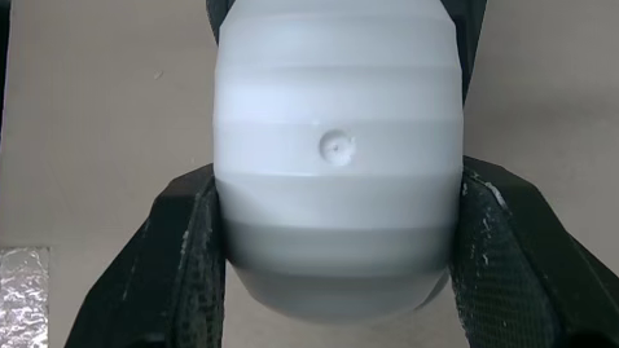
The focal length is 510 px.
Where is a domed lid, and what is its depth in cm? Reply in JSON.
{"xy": [330, 139], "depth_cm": 7.9}
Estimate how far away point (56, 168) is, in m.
0.210
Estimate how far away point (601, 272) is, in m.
0.064
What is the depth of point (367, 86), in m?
0.080
